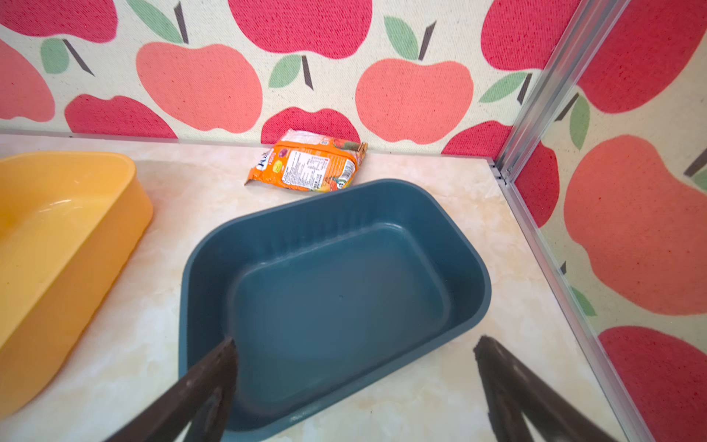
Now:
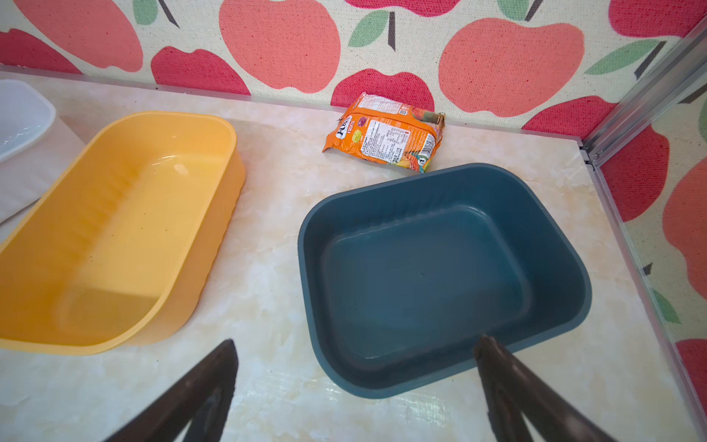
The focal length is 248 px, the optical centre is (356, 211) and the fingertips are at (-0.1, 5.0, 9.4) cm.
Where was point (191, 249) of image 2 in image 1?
[48, 293]
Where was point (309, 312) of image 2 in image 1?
[183, 352]
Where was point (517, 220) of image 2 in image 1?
[429, 229]
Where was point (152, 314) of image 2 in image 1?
out of view
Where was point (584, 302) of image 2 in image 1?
[484, 297]
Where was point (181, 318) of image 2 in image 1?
[33, 388]
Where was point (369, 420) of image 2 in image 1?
out of view
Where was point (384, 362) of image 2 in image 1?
[292, 402]
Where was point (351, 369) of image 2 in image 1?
[250, 418]
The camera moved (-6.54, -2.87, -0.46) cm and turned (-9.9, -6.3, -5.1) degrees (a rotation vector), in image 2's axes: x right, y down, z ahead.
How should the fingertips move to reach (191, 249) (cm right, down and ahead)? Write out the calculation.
Same point in image 1: (48, 293)
Lens distortion: small
With the camera's turn undone = (48, 293) rotated by (9.9, 6.3, 5.1) degrees = (113, 219)
Disparity in x = 113 - 191 = -78 px
Pixels from centre = 113 - 356 = -243 px
Depth = (focal length * move right - pixels from centre * move ahead) / disparity = (248 * (-6.54) - (-243) * (-0.46)) / (-78) = (-1621.92 - 111.78) / (-78) = -1733.7 / (-78) = 22.2 cm
Right of the camera ≈ -14.8 cm
Down from the camera ≈ 3.2 cm
From the fingertips = (right, down, depth) - fingertips = (-14.8, 3.2, 22.2) - (-0.1, 5.0, 9.4) = (-14.7, -1.8, 12.8) cm
Between the fingers? no
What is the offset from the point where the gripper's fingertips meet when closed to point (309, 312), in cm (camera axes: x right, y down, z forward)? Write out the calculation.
Same point in image 1: (183, 352)
Lens distortion: small
With the camera's turn undone = (183, 352) rotated by (9.9, 6.3, 5.1) degrees = (223, 281)
Disparity in x = 223 - 309 = -86 px
Pixels from centre = 223 - 356 = -133 px
Depth = (focal length * move right - pixels from centre * move ahead) / disparity = (248 * (-6.54) - (-133) * (-0.46)) / (-86) = (-1621.92 - 61.18) / (-86) = -1683.1 / (-86) = 19.6 cm
Right of the camera ≈ -3.8 cm
Down from the camera ≈ 7.4 cm
From the fingertips = (right, down, depth) - fingertips = (-3.8, 7.4, 19.6) - (-0.1, 5.0, 9.4) = (-3.7, 2.4, 10.2) cm
Between the fingers? no
